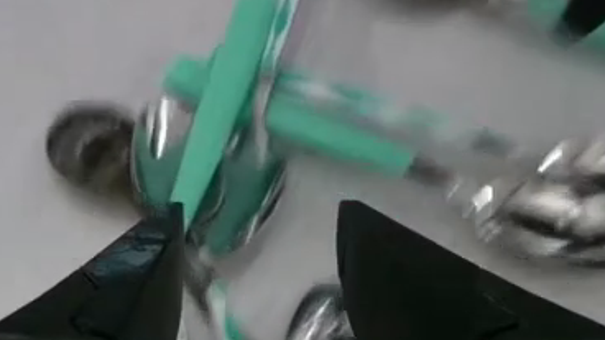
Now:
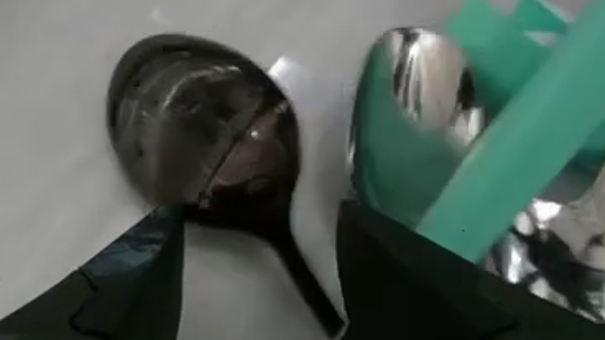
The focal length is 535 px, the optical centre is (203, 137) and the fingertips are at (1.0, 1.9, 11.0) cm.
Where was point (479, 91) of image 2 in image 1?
[187, 104]
